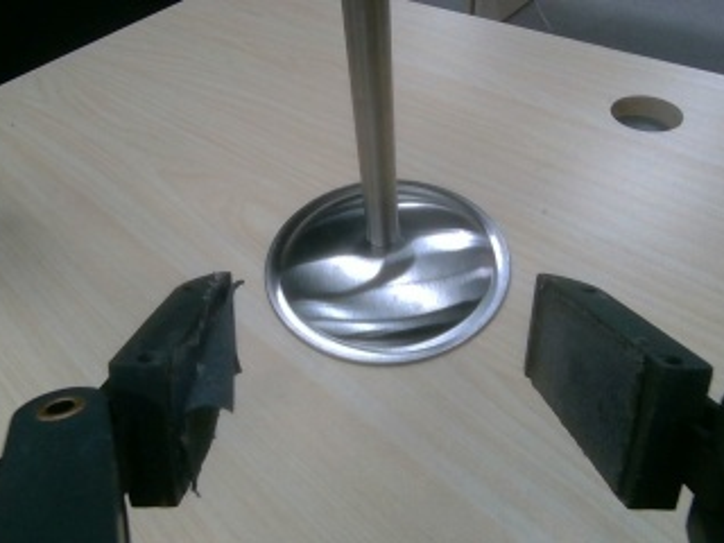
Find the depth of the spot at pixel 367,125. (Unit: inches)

9.4 in from the camera.

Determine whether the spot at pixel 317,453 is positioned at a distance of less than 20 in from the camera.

Yes.

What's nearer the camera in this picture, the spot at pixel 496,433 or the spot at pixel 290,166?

The spot at pixel 496,433, I think.

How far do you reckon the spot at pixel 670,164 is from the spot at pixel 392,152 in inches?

Roughly 8.6 in in a straight line.

